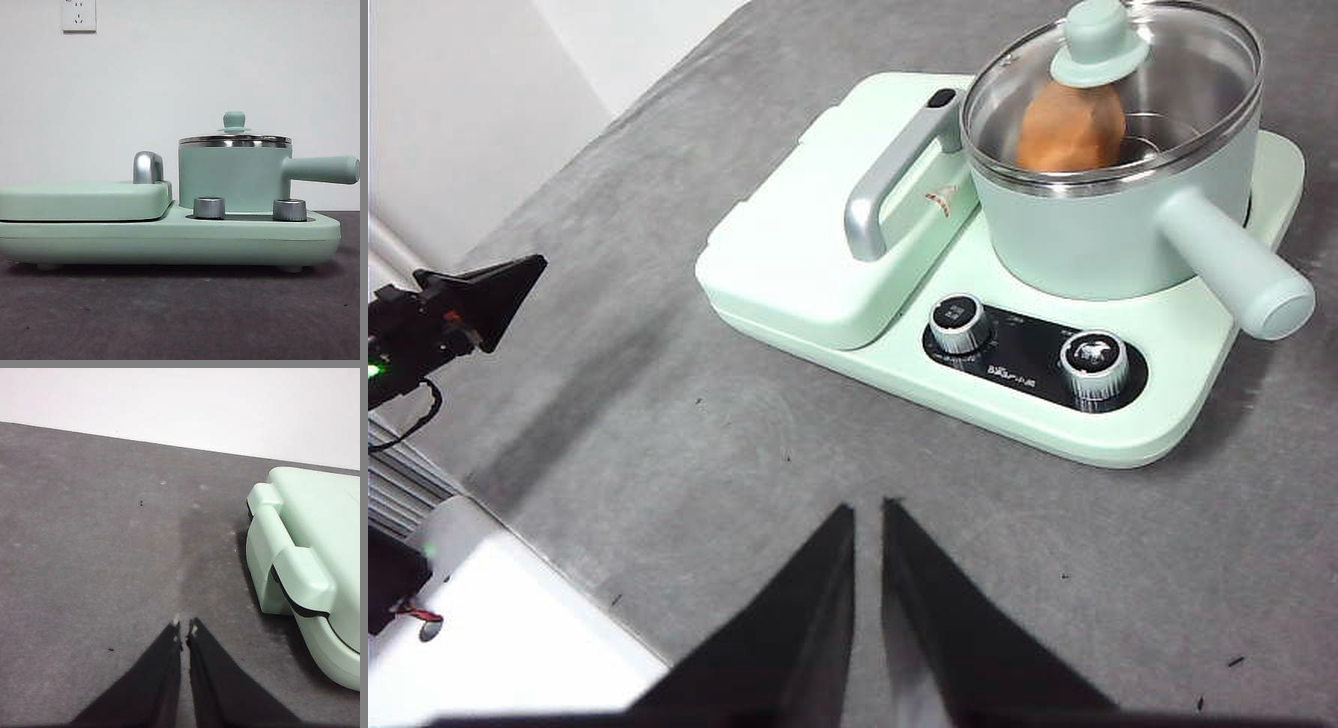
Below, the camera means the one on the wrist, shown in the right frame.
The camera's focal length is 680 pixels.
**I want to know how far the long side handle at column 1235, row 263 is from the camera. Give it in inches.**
12.0

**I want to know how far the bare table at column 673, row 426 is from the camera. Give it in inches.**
21.0

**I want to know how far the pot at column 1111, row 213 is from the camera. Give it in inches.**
13.7

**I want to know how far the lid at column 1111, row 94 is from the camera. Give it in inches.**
14.9

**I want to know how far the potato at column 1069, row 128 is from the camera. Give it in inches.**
14.9

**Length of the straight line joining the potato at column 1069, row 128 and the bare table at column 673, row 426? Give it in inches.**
13.9

